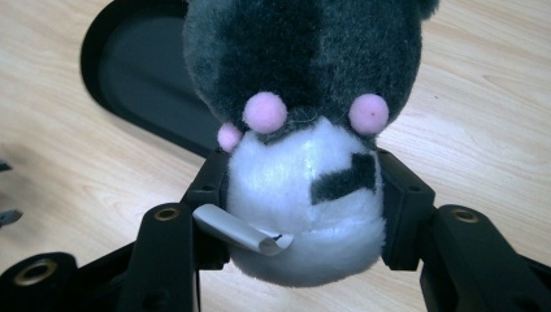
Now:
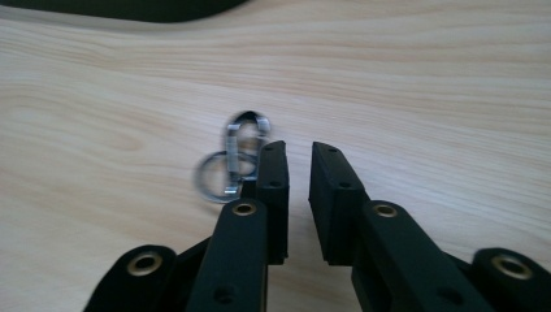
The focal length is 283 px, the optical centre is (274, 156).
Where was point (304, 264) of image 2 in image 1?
out of view
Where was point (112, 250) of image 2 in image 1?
out of view
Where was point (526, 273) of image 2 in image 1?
on the gripper
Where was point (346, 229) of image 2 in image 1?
on the gripper
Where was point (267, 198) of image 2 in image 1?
on the gripper
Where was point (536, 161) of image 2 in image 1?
out of view
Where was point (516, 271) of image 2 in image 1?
on the gripper
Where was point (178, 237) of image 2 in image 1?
out of view
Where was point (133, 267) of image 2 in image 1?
on the gripper
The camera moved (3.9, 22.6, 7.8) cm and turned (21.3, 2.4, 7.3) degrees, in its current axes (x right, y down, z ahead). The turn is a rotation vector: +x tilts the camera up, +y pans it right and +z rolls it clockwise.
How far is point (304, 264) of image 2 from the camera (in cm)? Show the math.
Same point in image 1: out of view, so can't triangulate
Depth ≈ 11.2 cm
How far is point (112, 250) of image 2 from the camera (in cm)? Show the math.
Same point in image 1: out of view, so can't triangulate
Depth ≈ 12.4 cm
